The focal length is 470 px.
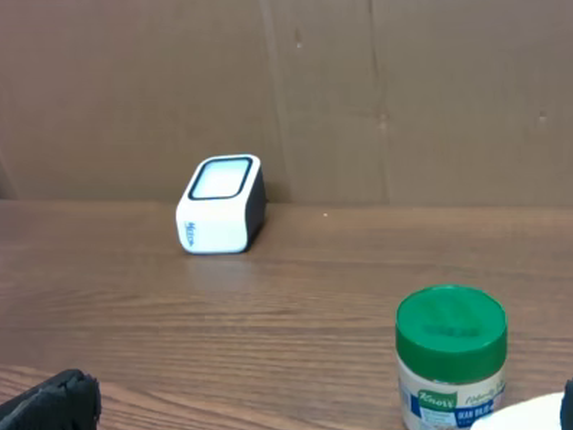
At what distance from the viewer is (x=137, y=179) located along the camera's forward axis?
2.735 ft

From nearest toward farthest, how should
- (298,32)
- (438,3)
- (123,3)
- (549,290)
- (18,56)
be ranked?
(549,290) < (438,3) < (298,32) < (123,3) < (18,56)

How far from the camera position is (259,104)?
670 millimetres

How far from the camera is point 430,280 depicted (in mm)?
453

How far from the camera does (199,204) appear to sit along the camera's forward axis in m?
0.581

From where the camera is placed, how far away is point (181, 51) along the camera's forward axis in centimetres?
68.8

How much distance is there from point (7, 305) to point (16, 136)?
1.540 feet

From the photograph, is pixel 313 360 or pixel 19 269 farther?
pixel 19 269

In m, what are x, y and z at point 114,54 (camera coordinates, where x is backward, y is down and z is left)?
(-0.741, -0.242, 0.255)

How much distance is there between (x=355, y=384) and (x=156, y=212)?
0.506m

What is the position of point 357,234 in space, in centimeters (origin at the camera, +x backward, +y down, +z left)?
(-57.4, 2.4, -8.9)

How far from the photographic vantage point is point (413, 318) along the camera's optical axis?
0.273 metres

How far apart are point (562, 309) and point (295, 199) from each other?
416mm

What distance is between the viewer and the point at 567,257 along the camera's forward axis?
447mm

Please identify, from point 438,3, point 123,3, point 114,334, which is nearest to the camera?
point 114,334

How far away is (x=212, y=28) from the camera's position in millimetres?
651

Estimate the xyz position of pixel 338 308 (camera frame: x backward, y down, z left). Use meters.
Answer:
(-0.440, 0.088, -0.050)

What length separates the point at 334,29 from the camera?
22.86 inches

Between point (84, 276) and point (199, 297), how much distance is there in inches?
7.05

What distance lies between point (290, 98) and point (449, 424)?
1.586ft

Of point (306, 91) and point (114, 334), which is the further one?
point (306, 91)

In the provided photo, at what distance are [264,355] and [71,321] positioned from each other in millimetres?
227

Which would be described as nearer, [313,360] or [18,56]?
[313,360]
